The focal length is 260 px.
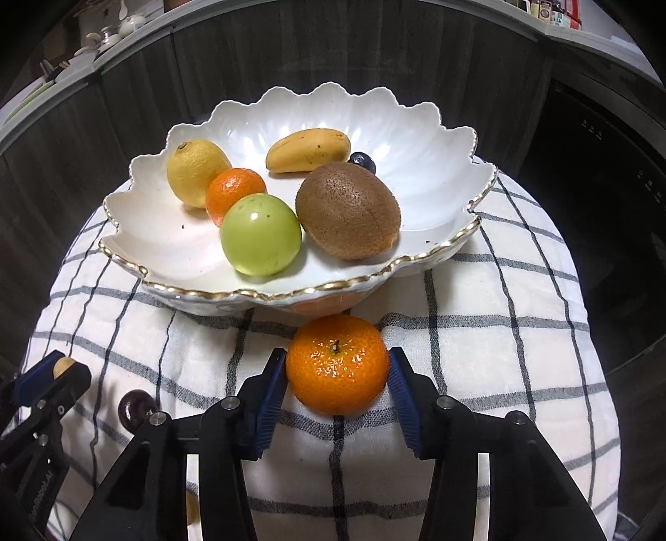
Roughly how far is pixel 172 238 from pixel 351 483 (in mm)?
205

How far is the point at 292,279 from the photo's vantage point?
153 millimetres

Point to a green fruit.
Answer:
(260, 235)

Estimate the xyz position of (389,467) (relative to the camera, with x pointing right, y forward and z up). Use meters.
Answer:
(0.026, 0.100, -0.088)

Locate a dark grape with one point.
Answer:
(362, 161)

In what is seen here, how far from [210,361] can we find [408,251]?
0.131m

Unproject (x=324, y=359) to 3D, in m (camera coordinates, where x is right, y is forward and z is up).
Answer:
(-0.005, 0.100, -0.029)

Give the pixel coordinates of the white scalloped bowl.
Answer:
(291, 291)

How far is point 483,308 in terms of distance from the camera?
14.9 centimetres

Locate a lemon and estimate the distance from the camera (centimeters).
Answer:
(196, 177), 15.8 centimeters

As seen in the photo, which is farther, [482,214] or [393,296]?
[482,214]

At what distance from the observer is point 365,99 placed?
0.743 feet

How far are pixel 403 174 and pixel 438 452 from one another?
0.692 feet

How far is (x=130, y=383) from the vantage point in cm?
12.0

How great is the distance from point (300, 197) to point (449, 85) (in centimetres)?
62.3

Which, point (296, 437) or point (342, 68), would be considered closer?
point (296, 437)

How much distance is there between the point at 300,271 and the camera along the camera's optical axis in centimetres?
15.7

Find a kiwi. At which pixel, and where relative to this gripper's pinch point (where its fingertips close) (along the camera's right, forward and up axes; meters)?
(347, 210), offset (0.004, 0.000, 0.076)

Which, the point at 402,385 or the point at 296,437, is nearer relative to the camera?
the point at 402,385

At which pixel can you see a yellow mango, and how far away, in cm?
[308,150], 19.4 cm

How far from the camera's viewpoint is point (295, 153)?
0.645 feet

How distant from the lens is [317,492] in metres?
0.094

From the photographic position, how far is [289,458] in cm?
10.5
